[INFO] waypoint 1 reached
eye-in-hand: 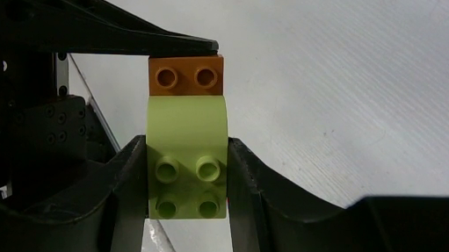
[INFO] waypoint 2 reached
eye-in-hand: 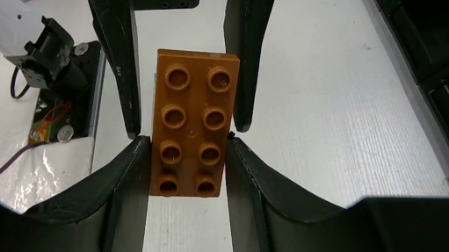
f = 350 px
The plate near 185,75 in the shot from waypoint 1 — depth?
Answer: 143 mm
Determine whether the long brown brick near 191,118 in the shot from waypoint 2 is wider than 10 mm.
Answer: yes
